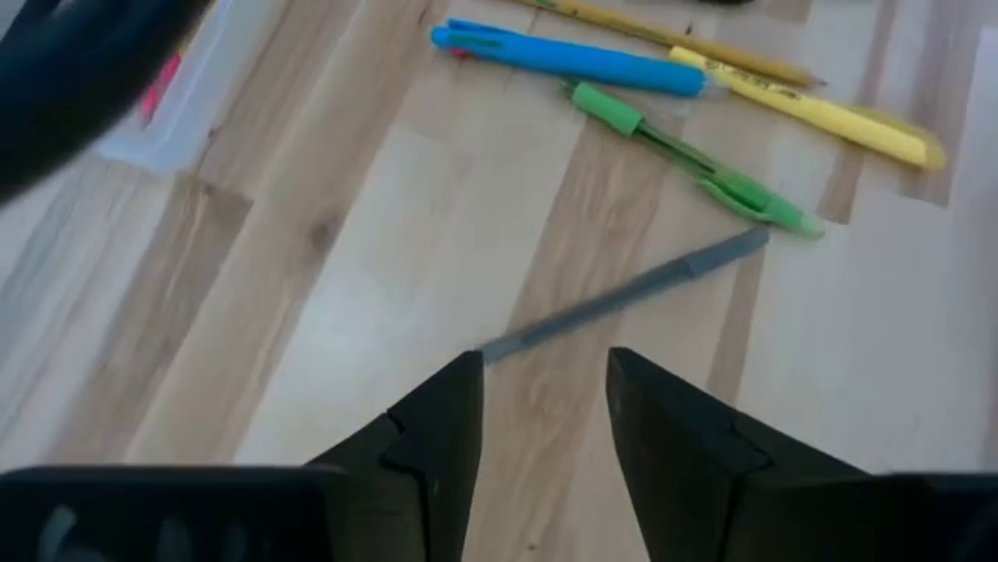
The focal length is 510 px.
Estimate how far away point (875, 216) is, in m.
0.239
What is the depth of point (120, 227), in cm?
23.2
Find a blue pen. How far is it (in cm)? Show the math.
Pixel: (473, 39)
Edge pixels: (432, 32), (715, 88)
Apparent size = sqrt((715 - 432)**2 + (88 - 32)**2) = 288 px
True size ~ 14.2 cm
Distance from the camera = focal length * true size / apparent size = 510 * 14.2 / 288 = 25.1 cm
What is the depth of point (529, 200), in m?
0.238
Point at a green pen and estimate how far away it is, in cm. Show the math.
Pixel: (739, 192)
Edge pixels: (565, 88), (816, 238)
Apparent size = sqrt((816 - 565)**2 + (238 - 88)**2) = 292 px
True size ~ 13.8 cm
Distance from the camera = focal length * true size / apparent size = 510 * 13.8 / 292 = 24.1 cm
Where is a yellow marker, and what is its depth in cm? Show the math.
Pixel: (875, 130)
Edge pixels: (670, 52), (946, 157)
Apparent size = sqrt((946 - 670)**2 + (157 - 52)**2) = 295 px
True size ~ 13.9 cm
Distance from the camera = focal length * true size / apparent size = 510 * 13.9 / 295 = 24.0 cm
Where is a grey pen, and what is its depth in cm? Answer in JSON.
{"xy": [688, 267], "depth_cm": 23.0}
